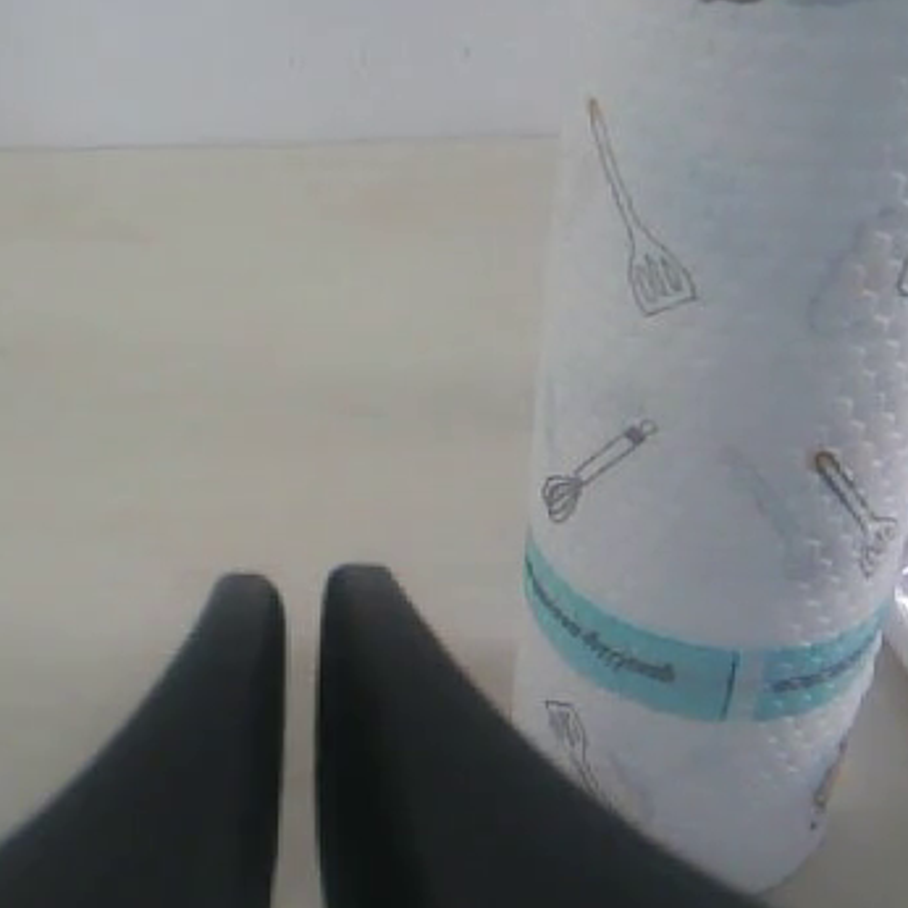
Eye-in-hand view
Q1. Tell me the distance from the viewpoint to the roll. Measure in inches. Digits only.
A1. 8.9

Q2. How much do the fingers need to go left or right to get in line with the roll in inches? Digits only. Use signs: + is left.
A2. -3.2

